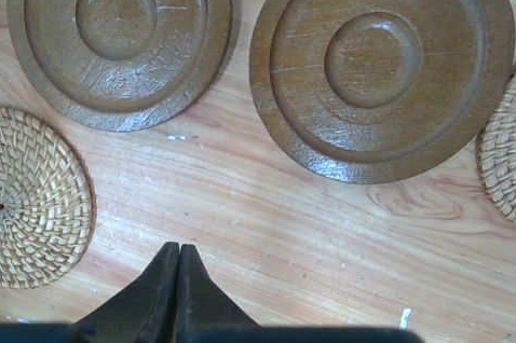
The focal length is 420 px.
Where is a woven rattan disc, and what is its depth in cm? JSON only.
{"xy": [14, 187], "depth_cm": 23.8}
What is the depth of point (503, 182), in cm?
19.2
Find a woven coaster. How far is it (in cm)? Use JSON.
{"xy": [514, 138], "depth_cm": 18.7}
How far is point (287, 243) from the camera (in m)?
0.22
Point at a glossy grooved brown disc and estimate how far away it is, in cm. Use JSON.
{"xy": [384, 43], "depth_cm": 18.4}
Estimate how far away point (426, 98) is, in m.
0.18
